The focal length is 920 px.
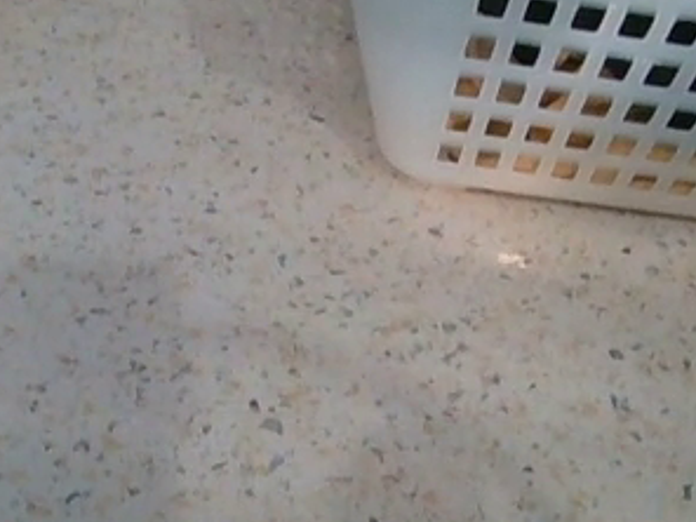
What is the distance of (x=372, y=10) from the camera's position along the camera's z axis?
21.7cm

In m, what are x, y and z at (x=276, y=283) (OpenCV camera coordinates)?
(-0.019, 0.006, 0.243)

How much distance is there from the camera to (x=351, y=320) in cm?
23.7

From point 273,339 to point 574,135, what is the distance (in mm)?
96

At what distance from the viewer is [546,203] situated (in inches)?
10.90

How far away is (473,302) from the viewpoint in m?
0.246

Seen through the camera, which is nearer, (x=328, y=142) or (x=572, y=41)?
(x=572, y=41)

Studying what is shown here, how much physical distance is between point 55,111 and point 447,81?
0.423 feet

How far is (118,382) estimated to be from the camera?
21.5 cm

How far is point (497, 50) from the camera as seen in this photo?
8.46 inches

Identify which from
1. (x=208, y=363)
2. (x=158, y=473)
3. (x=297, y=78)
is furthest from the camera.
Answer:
(x=297, y=78)

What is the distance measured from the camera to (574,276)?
25.8 cm

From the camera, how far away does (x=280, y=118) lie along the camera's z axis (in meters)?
0.292

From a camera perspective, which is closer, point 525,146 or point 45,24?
point 525,146

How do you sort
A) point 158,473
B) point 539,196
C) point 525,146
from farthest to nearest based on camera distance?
1. point 539,196
2. point 525,146
3. point 158,473

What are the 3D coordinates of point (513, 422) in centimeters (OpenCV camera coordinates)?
(3.9, 3.8, 22.1)

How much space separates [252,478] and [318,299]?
0.182ft

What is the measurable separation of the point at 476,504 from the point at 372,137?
0.420ft

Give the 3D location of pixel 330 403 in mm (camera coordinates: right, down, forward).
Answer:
(-4, 33, 218)

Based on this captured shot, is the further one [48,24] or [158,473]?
[48,24]

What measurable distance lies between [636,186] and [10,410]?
17.3cm

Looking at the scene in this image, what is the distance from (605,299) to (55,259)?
147 mm

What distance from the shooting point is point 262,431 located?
0.691 feet
